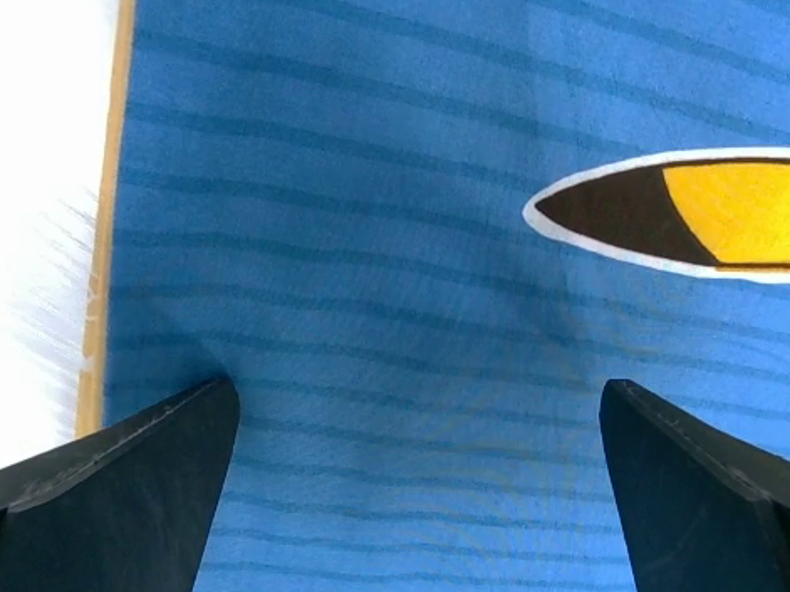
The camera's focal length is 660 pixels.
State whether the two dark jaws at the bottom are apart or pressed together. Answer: The two dark jaws are apart.
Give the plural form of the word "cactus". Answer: The plural of "cactus" is "cacti" or "cactuses".
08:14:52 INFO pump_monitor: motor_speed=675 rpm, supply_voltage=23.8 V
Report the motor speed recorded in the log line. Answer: The recorded motor speed is 675 rpm.
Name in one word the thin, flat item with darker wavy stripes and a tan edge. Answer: Cloth
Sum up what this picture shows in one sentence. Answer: A gripper's two dark fingers are over a blue striped cloth with a pointed black and yellow design outlined in white, lying on a pale surface.
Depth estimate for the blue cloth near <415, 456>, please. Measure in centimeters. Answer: 16.1cm
